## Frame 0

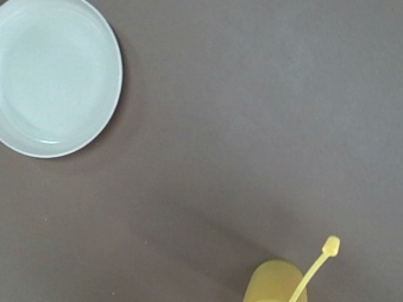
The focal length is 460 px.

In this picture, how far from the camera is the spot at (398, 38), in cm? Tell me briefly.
The depth is 49 centimeters.

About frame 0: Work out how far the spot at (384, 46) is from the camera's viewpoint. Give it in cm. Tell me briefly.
Its depth is about 50 centimeters.

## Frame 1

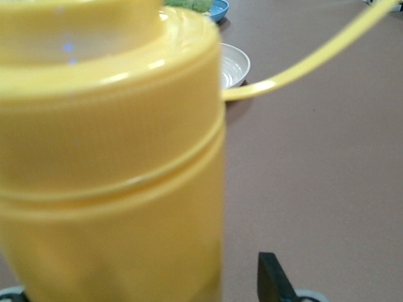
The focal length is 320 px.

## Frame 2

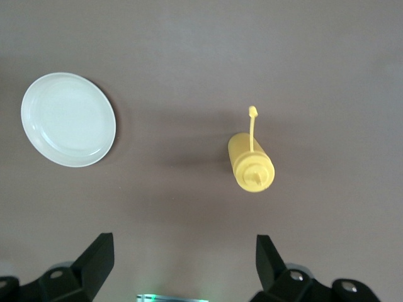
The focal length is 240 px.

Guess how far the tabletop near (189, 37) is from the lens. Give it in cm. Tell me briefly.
It's roughly 48 centimeters from the lens.

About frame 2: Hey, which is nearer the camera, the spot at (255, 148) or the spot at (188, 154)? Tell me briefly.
The spot at (255, 148), by the look of it.

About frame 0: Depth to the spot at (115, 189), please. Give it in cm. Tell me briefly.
It's roughly 56 centimeters from the lens.

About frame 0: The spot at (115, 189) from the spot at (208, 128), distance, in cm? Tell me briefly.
Roughly 14 centimeters in a straight line.

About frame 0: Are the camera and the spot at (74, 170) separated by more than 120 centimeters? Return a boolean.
false

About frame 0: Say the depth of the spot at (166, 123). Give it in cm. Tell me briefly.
54 centimeters from the camera.

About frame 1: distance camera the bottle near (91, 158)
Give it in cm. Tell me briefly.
Estimated at 7 centimeters.

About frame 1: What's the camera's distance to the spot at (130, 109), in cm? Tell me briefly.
Maybe 7 centimeters.

